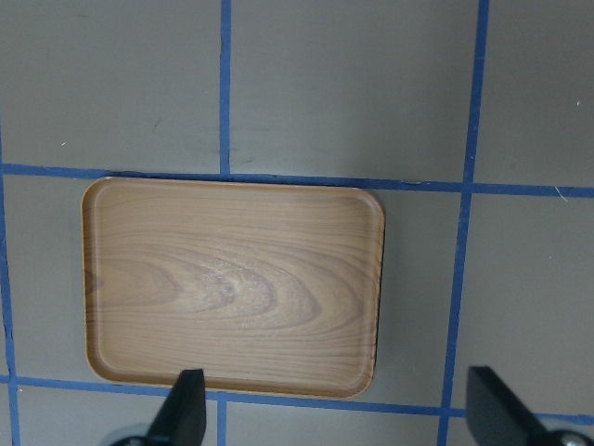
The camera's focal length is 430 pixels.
Quick one: the spot at pixel (484, 373) or the spot at pixel (151, 397), which is farther out from the camera?
(A) the spot at pixel (151, 397)
(B) the spot at pixel (484, 373)
(A) the spot at pixel (151, 397)
Tell me the distance from the camera to the spot at pixel (303, 256).
(A) 0.449 metres
(B) 0.213 metres
(C) 0.946 metres
(A) 0.449 metres
Compute the depth of the spot at pixel (312, 188) in camera coordinates.
(A) 0.667 metres
(B) 1.015 metres
(C) 1.546 metres
(D) 0.438 metres
(D) 0.438 metres
